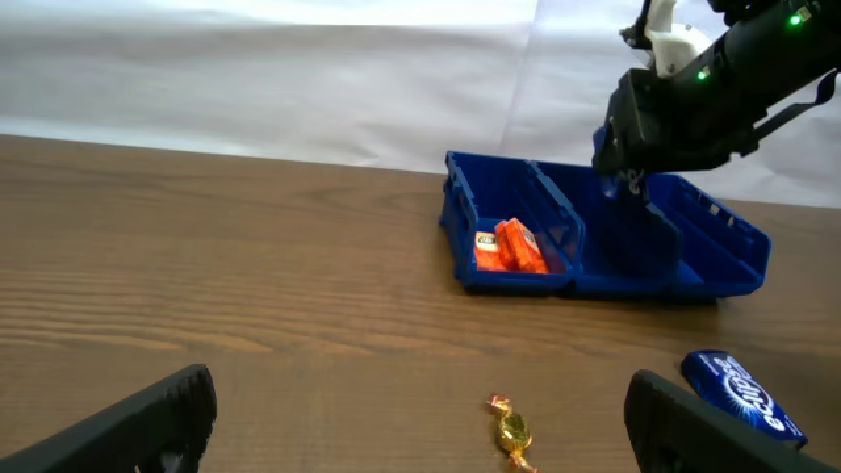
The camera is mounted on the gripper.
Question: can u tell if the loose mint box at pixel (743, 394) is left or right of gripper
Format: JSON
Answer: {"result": "right"}

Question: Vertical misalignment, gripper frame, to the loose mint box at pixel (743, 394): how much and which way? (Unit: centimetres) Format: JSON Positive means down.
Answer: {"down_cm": 16.0}

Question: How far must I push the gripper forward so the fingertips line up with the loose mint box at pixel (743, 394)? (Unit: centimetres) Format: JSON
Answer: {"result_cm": 16.3}

